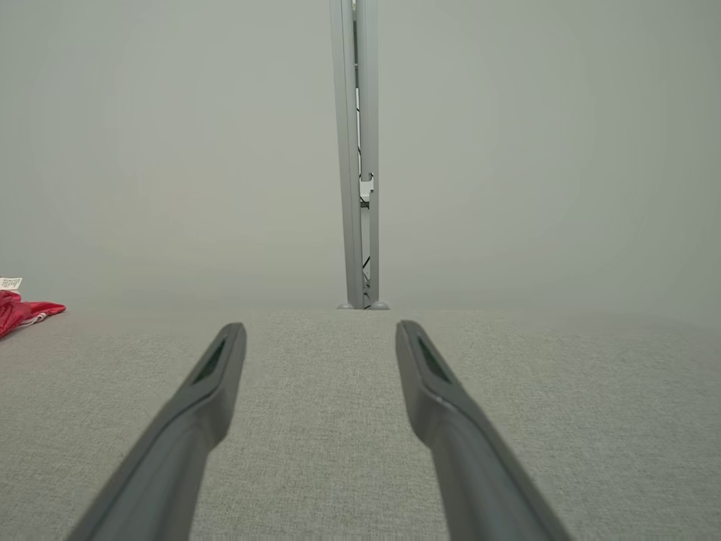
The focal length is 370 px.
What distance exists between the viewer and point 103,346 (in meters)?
0.383

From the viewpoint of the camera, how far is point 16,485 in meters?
0.209

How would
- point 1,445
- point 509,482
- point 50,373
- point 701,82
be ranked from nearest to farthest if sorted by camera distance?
point 509,482 < point 1,445 < point 50,373 < point 701,82

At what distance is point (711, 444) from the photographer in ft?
0.849

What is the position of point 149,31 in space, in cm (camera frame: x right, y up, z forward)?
(-36.7, 41.8, 62.7)

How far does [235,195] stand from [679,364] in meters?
0.686

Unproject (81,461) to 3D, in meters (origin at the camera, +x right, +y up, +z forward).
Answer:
(-0.198, -0.136, 0.229)

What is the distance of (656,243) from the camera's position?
0.692 metres

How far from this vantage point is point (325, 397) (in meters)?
0.294

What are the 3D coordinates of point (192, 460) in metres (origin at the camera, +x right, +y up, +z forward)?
(-0.031, -0.036, 0.063)

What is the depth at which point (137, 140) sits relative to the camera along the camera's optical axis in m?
0.688

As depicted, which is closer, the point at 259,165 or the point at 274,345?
the point at 274,345

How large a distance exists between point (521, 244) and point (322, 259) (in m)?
0.371

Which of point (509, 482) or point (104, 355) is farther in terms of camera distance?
point (104, 355)

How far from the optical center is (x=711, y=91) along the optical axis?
610 mm

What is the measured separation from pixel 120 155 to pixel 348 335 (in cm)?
62.8

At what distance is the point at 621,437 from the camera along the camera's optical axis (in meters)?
0.264

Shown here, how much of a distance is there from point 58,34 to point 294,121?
0.469 meters

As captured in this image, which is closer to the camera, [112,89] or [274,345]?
[274,345]

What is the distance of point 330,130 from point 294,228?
19.0 centimetres

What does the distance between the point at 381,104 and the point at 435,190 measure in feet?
0.570

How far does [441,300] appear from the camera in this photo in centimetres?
77.0

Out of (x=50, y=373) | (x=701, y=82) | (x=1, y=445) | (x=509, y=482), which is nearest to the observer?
(x=509, y=482)
